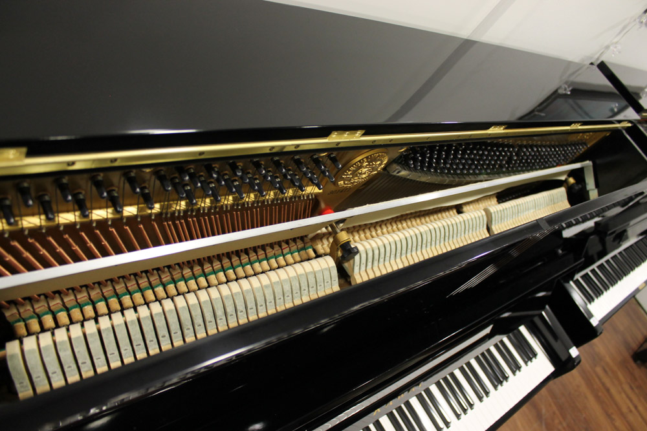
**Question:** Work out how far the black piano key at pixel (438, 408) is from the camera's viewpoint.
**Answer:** 76.8cm.

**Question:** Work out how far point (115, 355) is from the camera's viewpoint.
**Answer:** 53.9cm.

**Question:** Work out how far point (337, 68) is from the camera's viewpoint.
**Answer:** 65.9cm.

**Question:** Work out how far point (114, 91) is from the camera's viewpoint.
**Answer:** 49.3cm.

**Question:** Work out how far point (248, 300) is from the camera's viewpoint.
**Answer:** 61.4cm.

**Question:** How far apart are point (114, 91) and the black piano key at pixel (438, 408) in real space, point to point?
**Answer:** 72.6cm.

